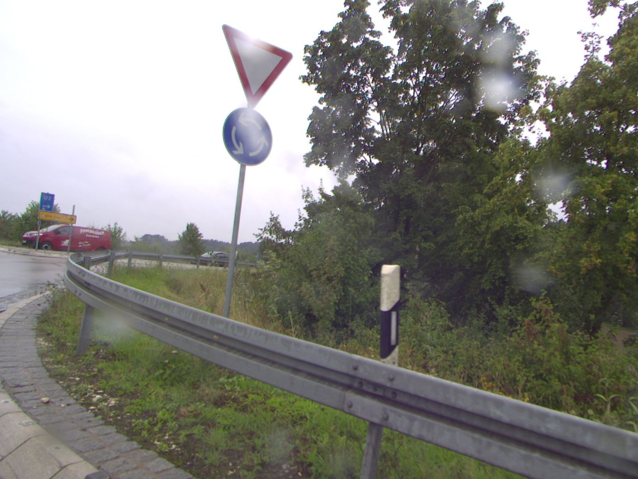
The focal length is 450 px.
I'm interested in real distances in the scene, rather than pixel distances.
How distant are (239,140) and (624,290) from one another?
7211 millimetres

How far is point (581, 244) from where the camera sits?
23.0 ft

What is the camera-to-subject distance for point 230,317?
8.05 metres

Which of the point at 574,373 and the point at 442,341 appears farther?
the point at 442,341

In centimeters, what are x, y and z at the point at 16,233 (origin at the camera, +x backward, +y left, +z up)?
(-3916, 2414, 43)

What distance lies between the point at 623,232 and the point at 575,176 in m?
1.54

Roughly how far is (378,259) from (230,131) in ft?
27.8

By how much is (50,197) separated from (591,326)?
2618 cm

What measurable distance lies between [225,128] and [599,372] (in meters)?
5.28

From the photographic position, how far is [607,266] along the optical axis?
280 inches

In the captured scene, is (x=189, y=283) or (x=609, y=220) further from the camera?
(x=189, y=283)

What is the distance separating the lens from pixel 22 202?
2508 centimetres

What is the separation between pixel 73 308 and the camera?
677 cm

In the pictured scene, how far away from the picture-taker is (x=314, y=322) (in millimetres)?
8566

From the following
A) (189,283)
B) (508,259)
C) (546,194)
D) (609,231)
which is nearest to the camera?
(609,231)

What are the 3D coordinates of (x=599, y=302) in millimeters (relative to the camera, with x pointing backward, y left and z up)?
(-7198, -4717, -1016)

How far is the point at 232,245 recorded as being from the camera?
191 feet

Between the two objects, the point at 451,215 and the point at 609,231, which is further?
the point at 451,215

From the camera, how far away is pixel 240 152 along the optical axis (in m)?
4.99

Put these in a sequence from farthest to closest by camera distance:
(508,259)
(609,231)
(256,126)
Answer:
1. (508,259)
2. (609,231)
3. (256,126)

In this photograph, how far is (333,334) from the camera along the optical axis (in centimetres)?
807

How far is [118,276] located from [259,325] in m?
6.23

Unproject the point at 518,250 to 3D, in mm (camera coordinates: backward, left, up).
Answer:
(-12333, -5622, -301)
